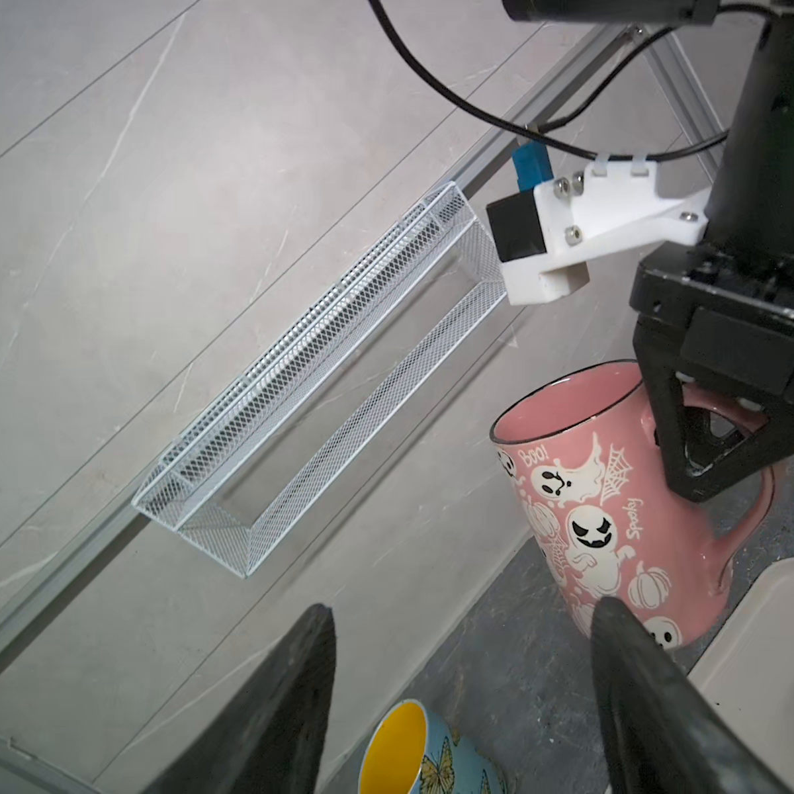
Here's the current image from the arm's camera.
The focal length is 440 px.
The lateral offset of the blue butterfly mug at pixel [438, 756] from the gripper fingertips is 1.8 cm to the left.
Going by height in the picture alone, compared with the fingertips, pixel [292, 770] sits lower.
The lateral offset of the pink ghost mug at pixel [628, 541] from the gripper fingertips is 7.5 cm to the right.
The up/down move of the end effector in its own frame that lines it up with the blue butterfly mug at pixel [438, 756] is 35.0 cm down.
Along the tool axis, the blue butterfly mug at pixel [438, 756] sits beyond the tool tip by 14.0 cm.
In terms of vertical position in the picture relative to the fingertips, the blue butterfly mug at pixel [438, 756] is further down.
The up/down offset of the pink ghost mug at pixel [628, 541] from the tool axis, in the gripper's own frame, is 6.0 cm down.
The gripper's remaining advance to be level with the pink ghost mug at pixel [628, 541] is 8.2 cm.
